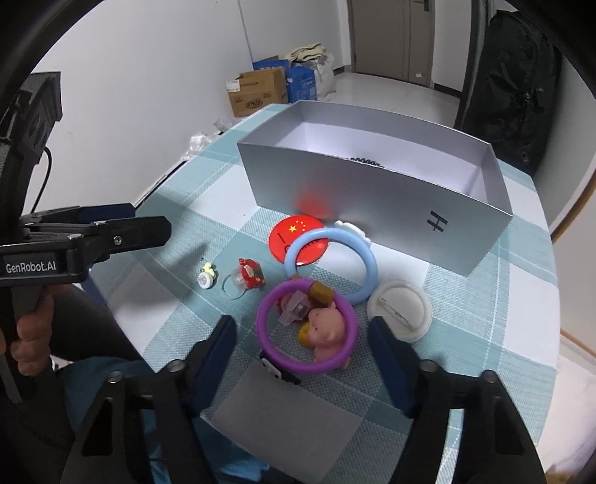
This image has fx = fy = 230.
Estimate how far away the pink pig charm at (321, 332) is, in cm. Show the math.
Actual size ≈ 2.0 cm
Opposite edges: (307, 337), (345, 326)
Size in the image = √((345 − 307)² + (337 − 326)²) = 40 px
Depth = focal length × actual size ÷ size in the image = 230 × 2.0 ÷ 40 = 11.5 cm
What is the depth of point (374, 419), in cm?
9.6
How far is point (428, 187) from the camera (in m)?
0.102
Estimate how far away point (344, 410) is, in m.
0.101
